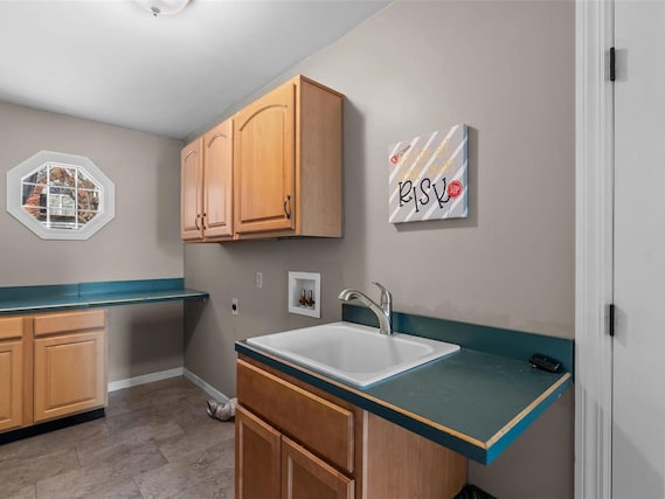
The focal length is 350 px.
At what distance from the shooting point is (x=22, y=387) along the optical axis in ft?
7.45

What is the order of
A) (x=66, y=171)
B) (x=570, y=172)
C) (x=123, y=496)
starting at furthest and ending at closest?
(x=66, y=171), (x=123, y=496), (x=570, y=172)

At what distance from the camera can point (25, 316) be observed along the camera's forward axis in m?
2.27

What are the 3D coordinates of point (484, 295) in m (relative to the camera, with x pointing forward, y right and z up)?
(1.31, 0.56, -0.17)

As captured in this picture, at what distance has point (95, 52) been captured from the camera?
6.52ft

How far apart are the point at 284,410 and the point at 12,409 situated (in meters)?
2.23

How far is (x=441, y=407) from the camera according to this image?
839 mm

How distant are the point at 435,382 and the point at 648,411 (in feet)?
1.87

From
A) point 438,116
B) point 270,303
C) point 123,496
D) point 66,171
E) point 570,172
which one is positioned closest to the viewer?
point 570,172

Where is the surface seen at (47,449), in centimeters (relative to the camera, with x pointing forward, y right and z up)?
(220, -182, -128)

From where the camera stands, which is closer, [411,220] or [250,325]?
[411,220]

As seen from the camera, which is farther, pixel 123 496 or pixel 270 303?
pixel 270 303

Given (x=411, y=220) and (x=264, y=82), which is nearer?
(x=411, y=220)

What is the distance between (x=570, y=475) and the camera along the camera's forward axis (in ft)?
3.58

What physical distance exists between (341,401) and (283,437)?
13.9 inches

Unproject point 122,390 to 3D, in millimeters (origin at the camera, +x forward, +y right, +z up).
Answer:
(3119, -1898, -1275)

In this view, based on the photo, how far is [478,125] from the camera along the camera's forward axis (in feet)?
4.34

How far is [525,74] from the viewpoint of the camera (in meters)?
1.20

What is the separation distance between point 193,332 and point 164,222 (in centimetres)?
115

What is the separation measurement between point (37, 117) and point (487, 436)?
12.1 ft

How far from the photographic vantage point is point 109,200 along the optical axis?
315 centimetres

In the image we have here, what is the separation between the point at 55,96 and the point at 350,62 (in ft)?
7.42

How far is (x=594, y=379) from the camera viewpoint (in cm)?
104
